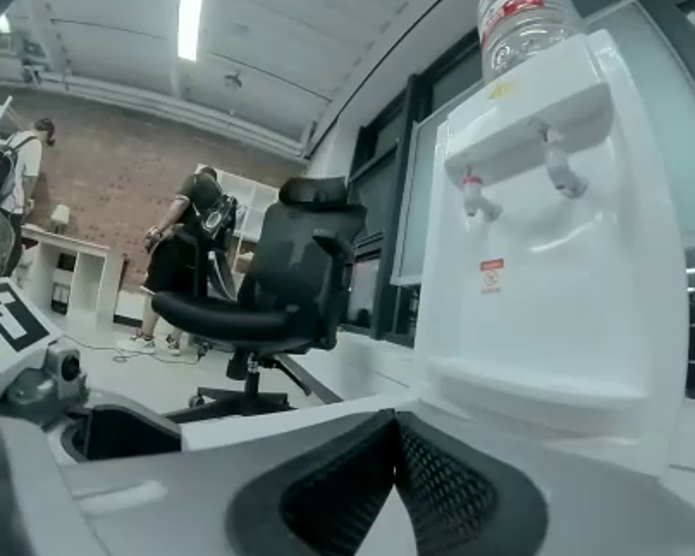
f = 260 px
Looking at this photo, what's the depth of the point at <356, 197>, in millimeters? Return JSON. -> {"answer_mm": 2462}
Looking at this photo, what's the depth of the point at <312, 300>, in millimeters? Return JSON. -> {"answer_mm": 1085}
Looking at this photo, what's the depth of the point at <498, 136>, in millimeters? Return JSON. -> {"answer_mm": 263}
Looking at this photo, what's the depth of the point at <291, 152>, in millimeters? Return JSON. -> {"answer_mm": 3191}
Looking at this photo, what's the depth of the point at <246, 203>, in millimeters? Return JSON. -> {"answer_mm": 2923}
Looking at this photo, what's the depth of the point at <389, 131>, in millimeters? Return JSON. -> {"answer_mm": 2361}
